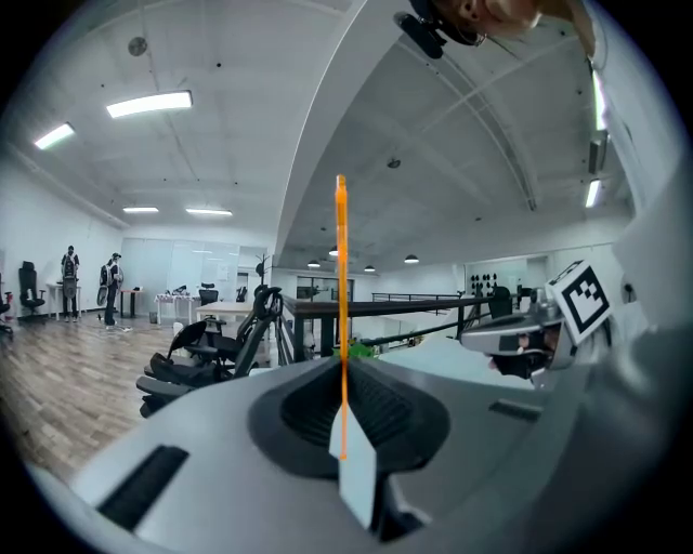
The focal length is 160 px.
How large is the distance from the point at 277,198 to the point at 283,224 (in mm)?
2289

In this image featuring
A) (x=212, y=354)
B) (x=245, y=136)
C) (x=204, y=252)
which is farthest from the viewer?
(x=204, y=252)

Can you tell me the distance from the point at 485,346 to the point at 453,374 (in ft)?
1.750

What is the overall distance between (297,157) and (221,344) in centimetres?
191.6

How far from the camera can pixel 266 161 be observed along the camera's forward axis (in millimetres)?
2812

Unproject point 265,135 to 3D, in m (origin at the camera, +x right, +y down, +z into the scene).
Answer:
(-1.380, -2.453, 2.158)

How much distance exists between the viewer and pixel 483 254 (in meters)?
4.577

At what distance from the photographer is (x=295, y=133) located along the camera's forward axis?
2205 mm

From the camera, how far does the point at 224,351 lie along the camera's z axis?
129.7cm

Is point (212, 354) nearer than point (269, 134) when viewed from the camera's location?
Yes

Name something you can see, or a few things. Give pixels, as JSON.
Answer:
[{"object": "stick", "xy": [341, 269]}]

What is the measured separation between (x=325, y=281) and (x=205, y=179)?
6129 millimetres

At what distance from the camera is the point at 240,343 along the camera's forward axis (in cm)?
151.5

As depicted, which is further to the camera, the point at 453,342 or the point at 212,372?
the point at 453,342

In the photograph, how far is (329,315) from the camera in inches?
31.49

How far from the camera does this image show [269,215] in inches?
189.41

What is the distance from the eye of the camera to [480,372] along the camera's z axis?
0.487 m

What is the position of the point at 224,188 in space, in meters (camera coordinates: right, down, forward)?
(-3.174, -2.308, 3.433)
